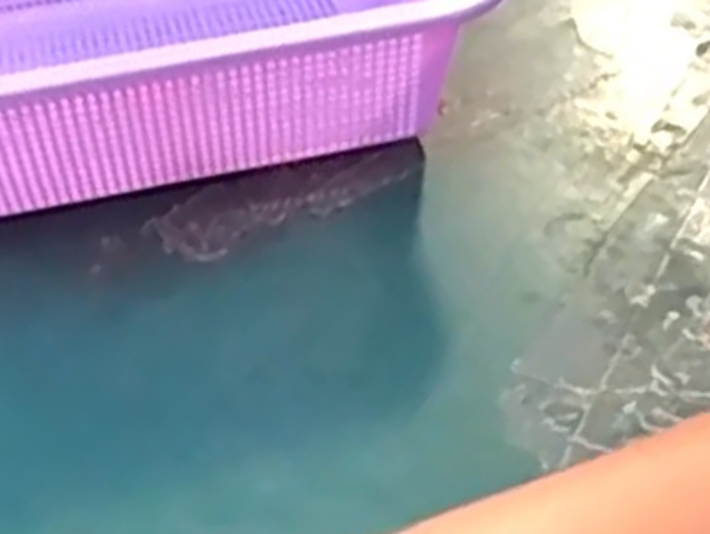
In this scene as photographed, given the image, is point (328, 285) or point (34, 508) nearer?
point (34, 508)

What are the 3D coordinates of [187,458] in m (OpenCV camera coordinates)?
(-0.048, 0.055, 0.363)

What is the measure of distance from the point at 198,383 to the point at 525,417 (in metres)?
0.100

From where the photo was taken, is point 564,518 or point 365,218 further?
point 365,218

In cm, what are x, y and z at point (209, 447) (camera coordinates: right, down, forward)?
(-4.2, 5.3, 36.5)

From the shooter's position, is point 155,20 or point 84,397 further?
point 155,20

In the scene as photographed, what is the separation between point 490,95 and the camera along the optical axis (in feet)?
1.604

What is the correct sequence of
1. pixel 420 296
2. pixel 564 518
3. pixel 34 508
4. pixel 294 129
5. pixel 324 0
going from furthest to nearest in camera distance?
pixel 324 0, pixel 294 129, pixel 420 296, pixel 34 508, pixel 564 518

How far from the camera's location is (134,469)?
36.1cm

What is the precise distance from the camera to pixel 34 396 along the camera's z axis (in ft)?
1.260

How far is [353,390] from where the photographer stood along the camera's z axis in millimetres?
379

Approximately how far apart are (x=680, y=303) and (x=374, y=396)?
10.5 centimetres

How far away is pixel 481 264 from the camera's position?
419 mm

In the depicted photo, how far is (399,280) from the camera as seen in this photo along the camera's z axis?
413mm

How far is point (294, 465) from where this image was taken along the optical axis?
35.8 cm

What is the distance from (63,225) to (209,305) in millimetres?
70

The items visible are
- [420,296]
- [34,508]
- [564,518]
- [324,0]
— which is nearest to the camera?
[564,518]

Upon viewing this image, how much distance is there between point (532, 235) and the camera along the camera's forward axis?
16.96 inches

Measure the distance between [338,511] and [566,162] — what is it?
0.585 feet

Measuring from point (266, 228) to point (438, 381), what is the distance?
0.309 feet

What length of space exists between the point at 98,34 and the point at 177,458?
0.248 metres

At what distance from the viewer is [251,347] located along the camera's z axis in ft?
1.291

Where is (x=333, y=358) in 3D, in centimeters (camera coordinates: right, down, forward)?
(-0.7, 2.8, 38.9)
